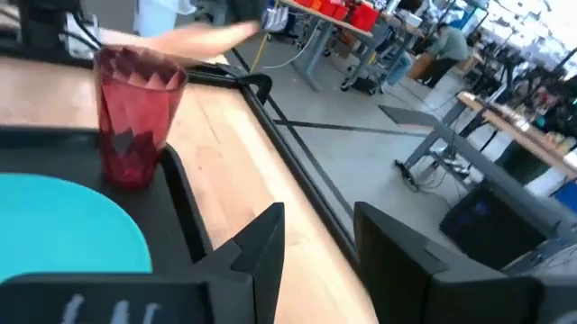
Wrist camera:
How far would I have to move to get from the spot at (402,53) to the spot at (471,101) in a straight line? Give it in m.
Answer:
1.691 metres
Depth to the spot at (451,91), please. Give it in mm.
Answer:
4922 millimetres
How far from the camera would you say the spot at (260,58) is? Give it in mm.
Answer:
3403 millimetres
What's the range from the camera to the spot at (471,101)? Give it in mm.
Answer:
2379 millimetres
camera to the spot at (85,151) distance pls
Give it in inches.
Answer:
15.1 inches
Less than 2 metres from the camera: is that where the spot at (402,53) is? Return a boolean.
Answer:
false
